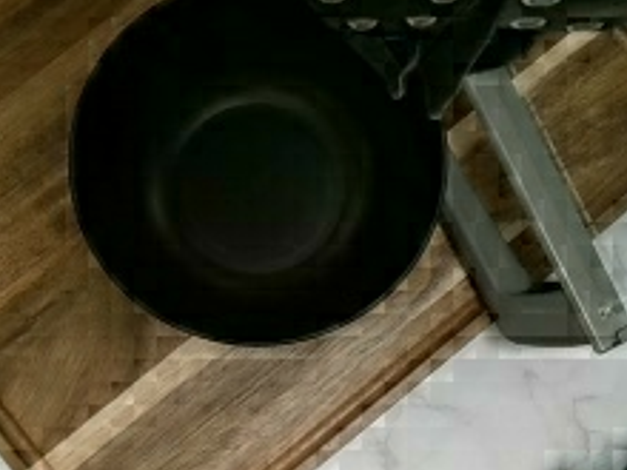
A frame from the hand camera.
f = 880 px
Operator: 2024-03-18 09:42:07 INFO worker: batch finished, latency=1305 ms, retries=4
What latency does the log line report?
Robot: The log line reports a latency of 1305 ms.
Operator: How far is pixel (149, 437) from me, looking through this camera? Use centimetres.
Robot: 43.1
Operator: How far does the camera sit from the round black bowl located at (255, 160)? Use centimetres.
Robot: 44.8
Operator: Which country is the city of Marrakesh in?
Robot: Marrakesh is in Morocco.
Operator: Am I right that pixel (594, 183) is closer to the camera than pixel (212, 329), or not?
Robot: no
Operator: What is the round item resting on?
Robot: It is resting on a brown wooden cutting board, which lies on a pale, marble-patterned surface.
Operator: What's the depth of pixel (186, 246) in this frame? Use centimetres.
Robot: 44.1
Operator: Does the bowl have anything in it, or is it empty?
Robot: The bowl looks empty.
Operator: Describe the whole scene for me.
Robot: A round black bowl sits on a wooden board with lighter and darker strips, on a white surface with grey veining. Dark gripper parts reach in from the top, and a grey angular frame is on the right.
